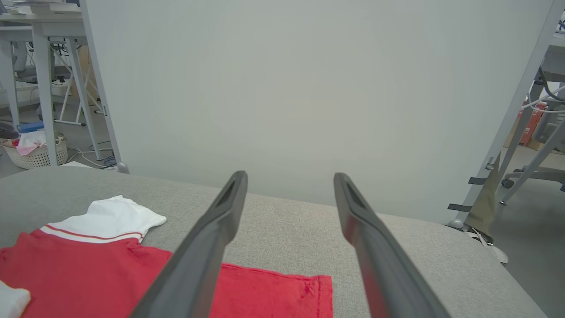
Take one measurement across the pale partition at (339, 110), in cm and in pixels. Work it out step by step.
True size ≈ 117.3 cm
Opposite edges: (110, 110), (506, 110)
Apparent size = 506 − 110 = 396 px
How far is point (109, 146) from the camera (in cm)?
156.5
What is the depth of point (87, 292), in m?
0.243
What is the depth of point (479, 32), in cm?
45.3
